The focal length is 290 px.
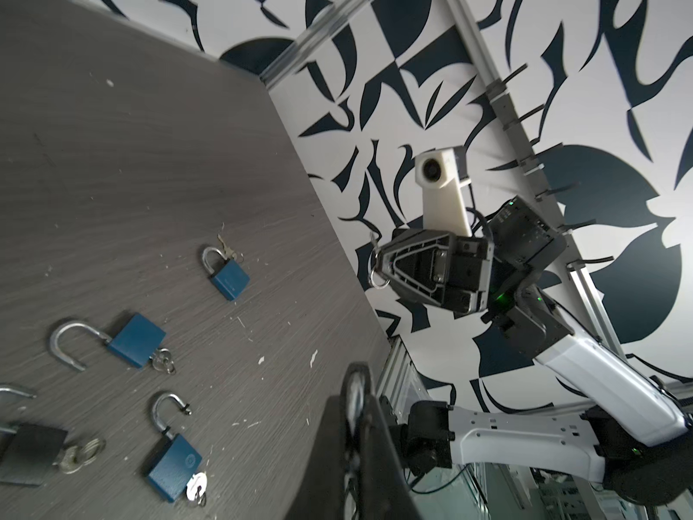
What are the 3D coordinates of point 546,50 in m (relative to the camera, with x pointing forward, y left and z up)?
(0.547, -0.389, 0.381)

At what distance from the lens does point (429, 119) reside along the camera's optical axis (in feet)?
2.143

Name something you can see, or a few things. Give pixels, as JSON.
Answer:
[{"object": "key ring", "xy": [378, 282]}]

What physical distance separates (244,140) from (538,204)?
2.035 feet

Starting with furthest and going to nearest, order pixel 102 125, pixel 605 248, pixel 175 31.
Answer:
pixel 605 248 > pixel 175 31 > pixel 102 125

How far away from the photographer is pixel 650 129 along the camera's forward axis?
20.56 inches

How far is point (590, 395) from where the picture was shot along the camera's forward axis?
1.151 ft

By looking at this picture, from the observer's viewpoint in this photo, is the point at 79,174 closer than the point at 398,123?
Yes

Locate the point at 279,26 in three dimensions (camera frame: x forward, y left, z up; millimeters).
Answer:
(627, 149, 484)

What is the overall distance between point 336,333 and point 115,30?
1.855 feet

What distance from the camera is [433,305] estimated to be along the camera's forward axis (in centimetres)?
26.6

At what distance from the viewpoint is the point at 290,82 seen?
2.455 ft

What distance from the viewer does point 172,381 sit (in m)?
0.307

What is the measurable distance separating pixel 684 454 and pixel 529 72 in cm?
60.3

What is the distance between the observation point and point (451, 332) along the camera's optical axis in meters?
0.764

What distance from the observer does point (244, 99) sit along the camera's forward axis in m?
0.611

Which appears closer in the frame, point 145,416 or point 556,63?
point 145,416

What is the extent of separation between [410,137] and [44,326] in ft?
2.212
